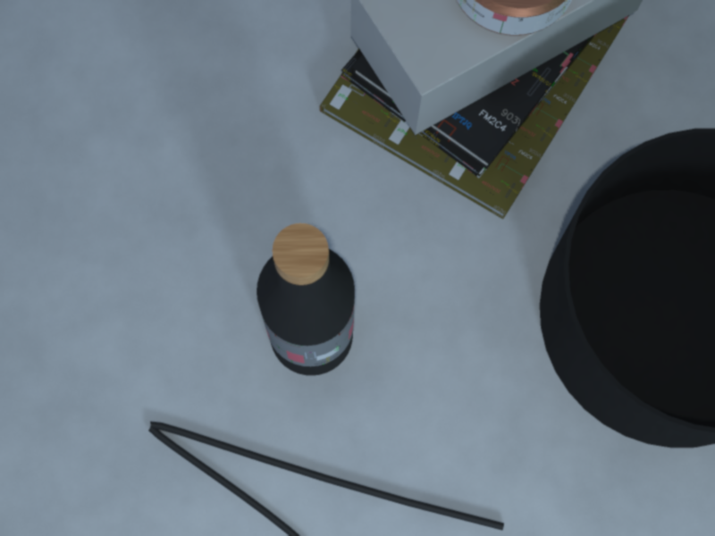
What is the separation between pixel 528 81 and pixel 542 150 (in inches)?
2.04

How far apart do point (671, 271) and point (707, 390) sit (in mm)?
90

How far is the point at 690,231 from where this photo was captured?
0.87 metres

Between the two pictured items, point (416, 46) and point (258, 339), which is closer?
point (416, 46)

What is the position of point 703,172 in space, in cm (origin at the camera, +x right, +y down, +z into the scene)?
(24.6, -6.8, 83.9)

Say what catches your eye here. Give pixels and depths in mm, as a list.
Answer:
- bottle [307, 301]: 676 mm

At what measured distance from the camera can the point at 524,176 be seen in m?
0.87

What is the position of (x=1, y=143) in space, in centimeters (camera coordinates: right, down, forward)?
(-26.7, -9.4, 88.5)

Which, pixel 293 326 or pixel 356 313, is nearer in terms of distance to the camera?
pixel 293 326

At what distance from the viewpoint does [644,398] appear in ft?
2.75

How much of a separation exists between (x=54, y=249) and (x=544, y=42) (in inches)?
15.09

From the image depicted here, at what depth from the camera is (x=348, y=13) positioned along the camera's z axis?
0.92 m

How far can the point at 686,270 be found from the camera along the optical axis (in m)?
0.86

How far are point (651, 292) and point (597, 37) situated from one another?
0.20 metres

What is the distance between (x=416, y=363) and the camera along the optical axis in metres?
0.85

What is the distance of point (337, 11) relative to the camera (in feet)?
3.00

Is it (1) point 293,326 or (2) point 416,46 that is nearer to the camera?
(1) point 293,326

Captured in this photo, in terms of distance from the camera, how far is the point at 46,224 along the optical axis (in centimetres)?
87.0
